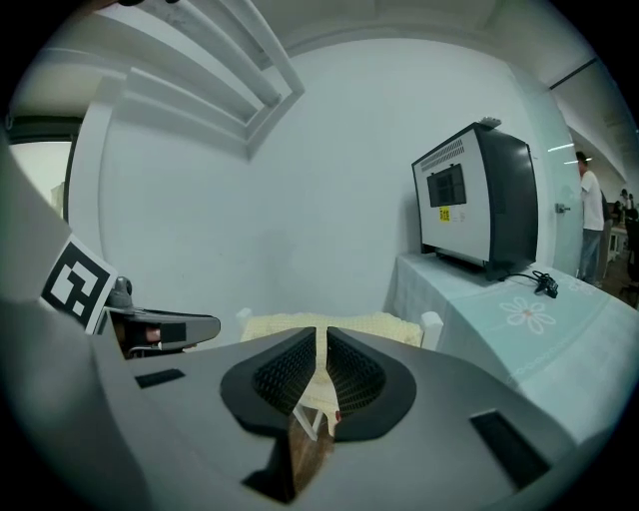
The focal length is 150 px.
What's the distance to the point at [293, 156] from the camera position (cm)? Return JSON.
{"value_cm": 91}
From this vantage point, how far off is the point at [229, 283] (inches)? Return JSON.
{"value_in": 31}
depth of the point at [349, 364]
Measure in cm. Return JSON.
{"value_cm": 8}
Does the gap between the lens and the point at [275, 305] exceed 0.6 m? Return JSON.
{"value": true}
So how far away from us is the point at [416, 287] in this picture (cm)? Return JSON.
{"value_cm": 57}
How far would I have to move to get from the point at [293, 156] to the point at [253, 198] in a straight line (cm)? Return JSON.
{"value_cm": 42}
